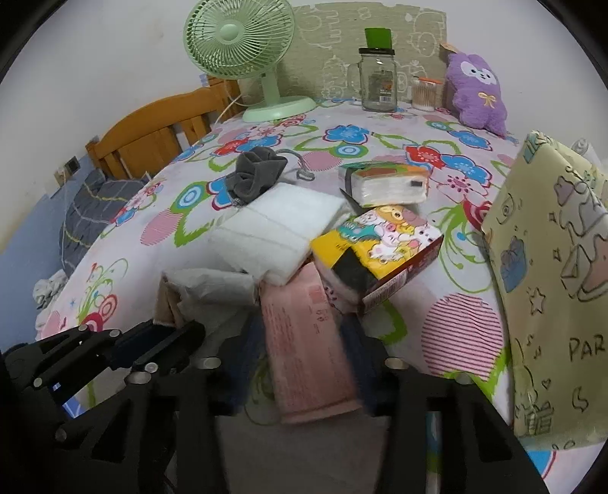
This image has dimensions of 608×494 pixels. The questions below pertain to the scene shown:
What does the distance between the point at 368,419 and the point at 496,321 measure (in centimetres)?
9.9

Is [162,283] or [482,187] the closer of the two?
[162,283]

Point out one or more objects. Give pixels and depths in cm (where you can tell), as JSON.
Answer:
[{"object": "pink pack", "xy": [308, 342], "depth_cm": 11.2}, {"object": "yellow gift bag", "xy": [551, 274]}, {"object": "cotton-swab tub", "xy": [424, 95], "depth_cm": 36.4}, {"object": "yellow cartoon pack", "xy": [380, 243], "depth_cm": 12.9}, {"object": "beige tissue pack", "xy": [205, 293], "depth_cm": 12.2}, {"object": "grey sock", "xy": [257, 173], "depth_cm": 16.4}]

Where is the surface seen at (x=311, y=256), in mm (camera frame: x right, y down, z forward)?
(6, -3, 145)

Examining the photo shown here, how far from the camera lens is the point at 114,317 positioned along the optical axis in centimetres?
15.2

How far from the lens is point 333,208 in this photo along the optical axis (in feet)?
0.529

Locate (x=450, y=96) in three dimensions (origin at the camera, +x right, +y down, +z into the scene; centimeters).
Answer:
(35.4, -39.0, 36.8)

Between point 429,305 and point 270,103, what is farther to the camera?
point 270,103

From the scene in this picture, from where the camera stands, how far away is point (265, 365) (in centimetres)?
11.8

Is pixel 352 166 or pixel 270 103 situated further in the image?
pixel 270 103

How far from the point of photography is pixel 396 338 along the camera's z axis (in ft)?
0.381

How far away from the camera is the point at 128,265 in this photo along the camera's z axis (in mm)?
192

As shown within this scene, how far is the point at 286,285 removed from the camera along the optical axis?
0.449 feet

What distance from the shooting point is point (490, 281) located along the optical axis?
0.124 meters

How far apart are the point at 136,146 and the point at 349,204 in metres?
0.966

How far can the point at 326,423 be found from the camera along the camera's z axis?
0.093 metres

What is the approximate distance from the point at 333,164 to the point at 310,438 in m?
0.250

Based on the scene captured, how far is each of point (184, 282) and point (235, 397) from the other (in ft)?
0.253
